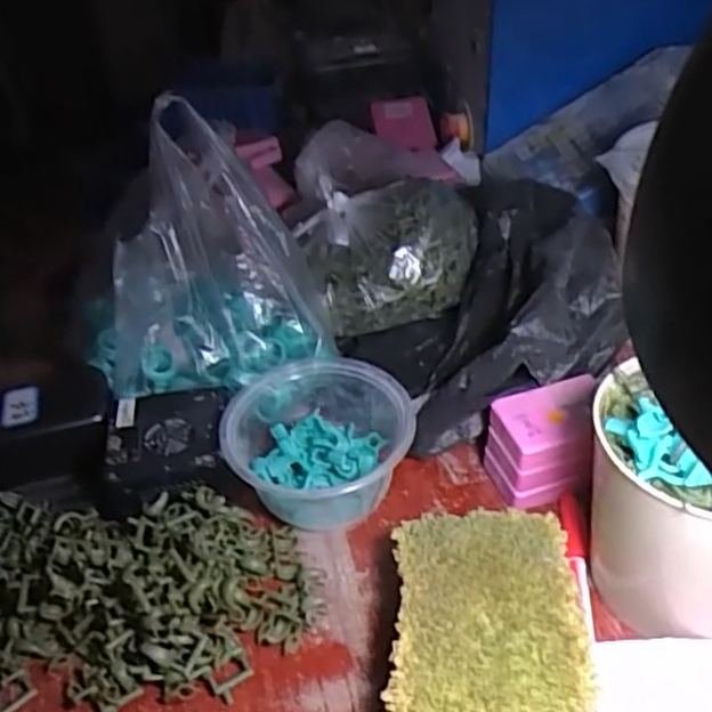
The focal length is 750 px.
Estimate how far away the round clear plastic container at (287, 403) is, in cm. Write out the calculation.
Opposite edges: (218, 438), (413, 438)
True size: about 12.5 cm
Size in the image = 413 - 218 = 195 px
Distance from the camera = focal length * true size / size in the image = 750 * 12.5 / 195 = 48.1 cm
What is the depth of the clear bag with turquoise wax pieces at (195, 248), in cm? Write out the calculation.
Opposite edges: (171, 94), (171, 392)
True size: about 19.2 cm
Size in the image = 392 - 94 = 298 px
Distance from the camera = focal length * true size / size in the image = 750 * 19.2 / 298 = 48.3 cm
